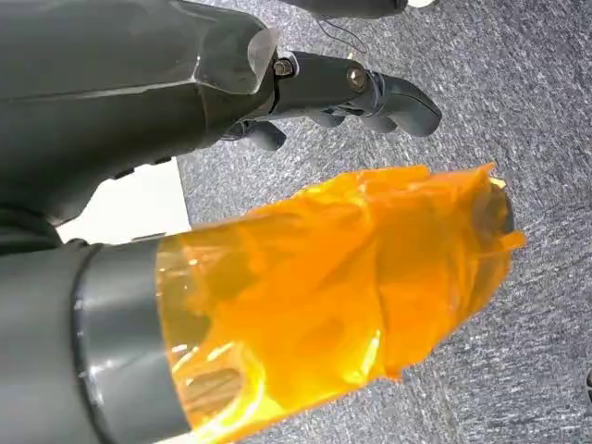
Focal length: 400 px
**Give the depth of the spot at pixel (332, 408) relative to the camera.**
81 centimeters.

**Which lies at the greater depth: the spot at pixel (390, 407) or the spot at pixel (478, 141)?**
The spot at pixel (390, 407).

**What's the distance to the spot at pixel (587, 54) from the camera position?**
46 centimeters.

